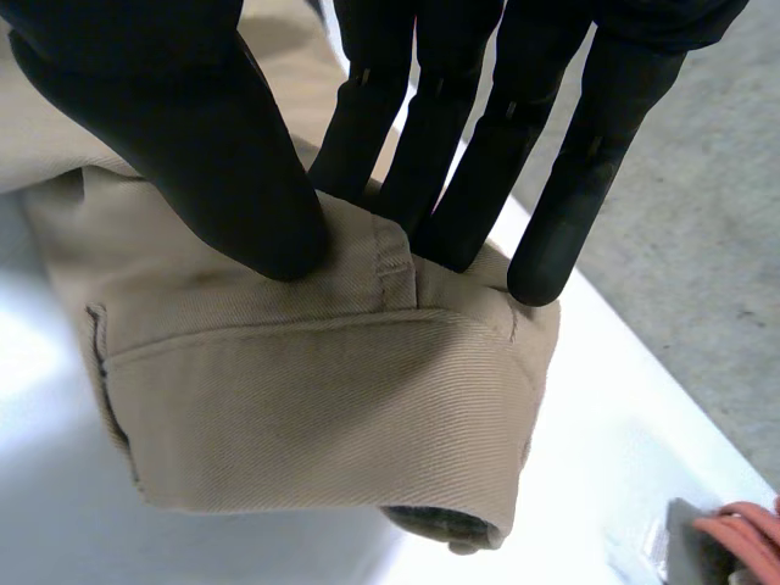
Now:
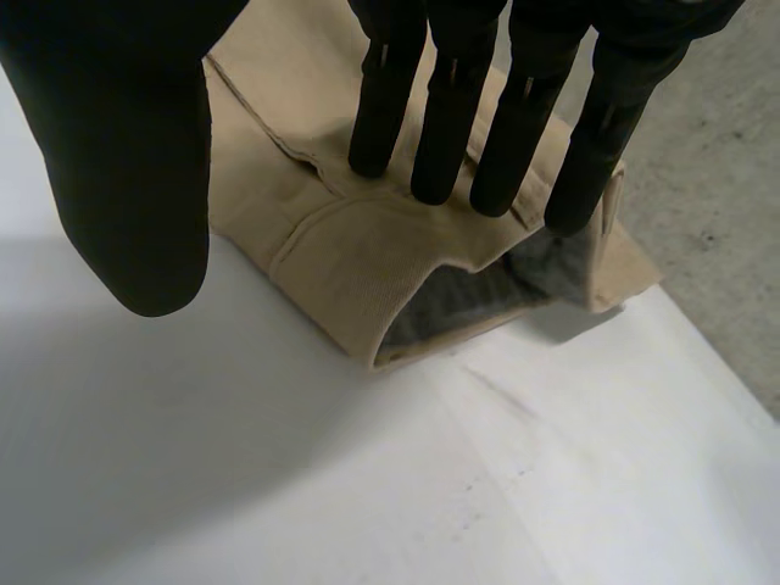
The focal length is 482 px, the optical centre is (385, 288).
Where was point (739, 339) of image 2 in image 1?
[632, 296]
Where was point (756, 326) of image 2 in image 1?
[645, 282]
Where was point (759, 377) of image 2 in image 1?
[651, 329]
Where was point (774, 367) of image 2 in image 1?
[662, 319]
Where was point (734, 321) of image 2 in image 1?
[627, 279]
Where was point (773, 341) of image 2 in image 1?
[660, 296]
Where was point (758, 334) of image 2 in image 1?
[648, 290]
